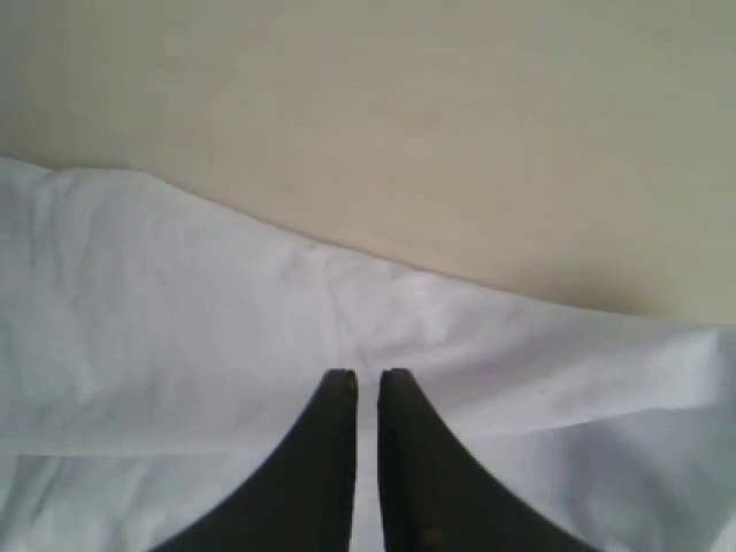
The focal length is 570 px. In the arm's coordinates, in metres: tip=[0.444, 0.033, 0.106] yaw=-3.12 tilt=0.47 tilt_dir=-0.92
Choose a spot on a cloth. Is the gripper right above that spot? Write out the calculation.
Cloth: at (175, 327)
Spot straight below the gripper: (444, 334)
Gap right in the image ≈ -0.131 m
Gap up in the image ≈ -0.003 m
Image right, in the arm's axes = (cos(yaw), sin(yaw)) = (cos(-3.12), sin(-3.12)) = (-1.000, -0.022)
Image up, in the arm's axes = (-sin(yaw), cos(yaw)) = (0.022, -1.000)
Move = gap right × image right + gap up × image up = -0.131 × (-1.000, -0.022) + (-0.003) × (0.022, -1.000) = (0.131, 0.006) m
New position = tip + move = (0.444, 0.033) + (0.131, 0.006) = (0.575, 0.039) m
Distance to move = √(0.131² + 0.006²) = 0.131 m
Lined up (within 0.02 m)? 0.131 ≥ 0.02, so no
